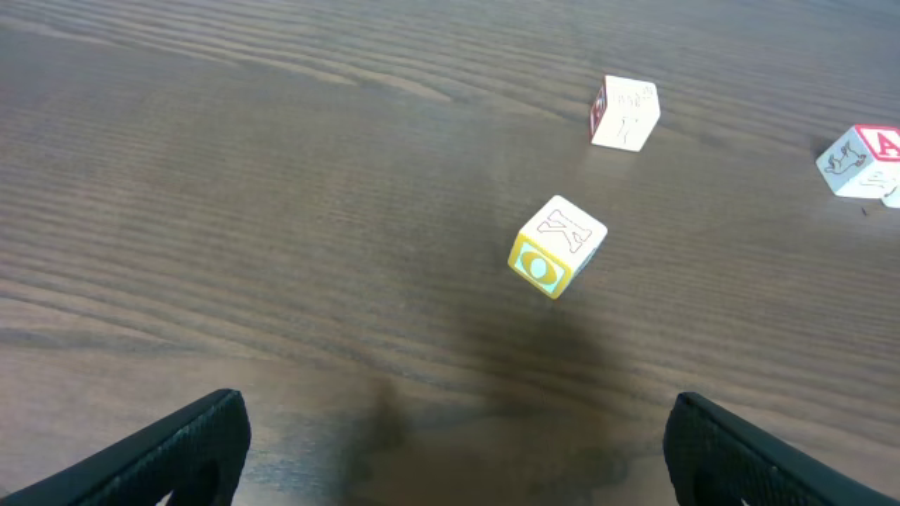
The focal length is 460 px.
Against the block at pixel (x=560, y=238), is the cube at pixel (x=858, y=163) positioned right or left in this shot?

Right.

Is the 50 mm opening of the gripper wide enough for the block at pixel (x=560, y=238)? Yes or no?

Yes.

